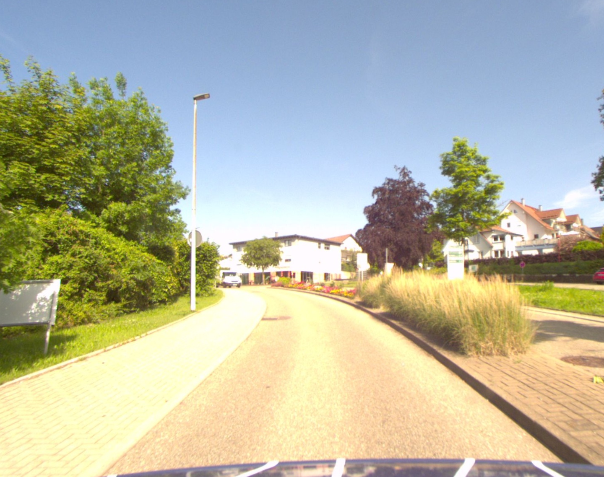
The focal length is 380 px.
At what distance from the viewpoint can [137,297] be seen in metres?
12.5

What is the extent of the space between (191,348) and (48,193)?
271 inches

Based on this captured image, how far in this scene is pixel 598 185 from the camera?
105 feet

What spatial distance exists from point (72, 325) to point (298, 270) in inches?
2389

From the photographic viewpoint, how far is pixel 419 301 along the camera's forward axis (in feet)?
26.7

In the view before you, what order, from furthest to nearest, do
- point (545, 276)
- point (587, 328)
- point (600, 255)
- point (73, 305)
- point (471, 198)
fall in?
point (600, 255) → point (545, 276) → point (471, 198) → point (73, 305) → point (587, 328)

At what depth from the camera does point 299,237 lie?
7125 centimetres

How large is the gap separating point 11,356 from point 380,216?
181 ft

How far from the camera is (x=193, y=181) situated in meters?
13.8

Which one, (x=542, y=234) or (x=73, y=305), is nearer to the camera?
(x=73, y=305)

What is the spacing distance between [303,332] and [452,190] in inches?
690

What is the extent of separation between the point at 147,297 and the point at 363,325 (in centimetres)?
725

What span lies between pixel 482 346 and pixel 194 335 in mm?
6934

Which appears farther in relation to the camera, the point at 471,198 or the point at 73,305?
the point at 471,198

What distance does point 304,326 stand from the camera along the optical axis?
10.9 metres

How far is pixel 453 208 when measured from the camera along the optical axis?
24369mm

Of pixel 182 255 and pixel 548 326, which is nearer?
pixel 548 326

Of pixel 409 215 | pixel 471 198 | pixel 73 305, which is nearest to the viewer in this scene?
pixel 73 305

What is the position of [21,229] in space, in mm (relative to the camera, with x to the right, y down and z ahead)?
(-3875, -89, 5846)

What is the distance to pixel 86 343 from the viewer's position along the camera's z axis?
330 inches

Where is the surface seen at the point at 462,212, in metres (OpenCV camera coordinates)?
(10.99, -1.73, 24.95)

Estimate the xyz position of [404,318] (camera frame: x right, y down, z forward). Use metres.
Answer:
(2.66, 2.04, 9.30)

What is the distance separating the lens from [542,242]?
56856 mm
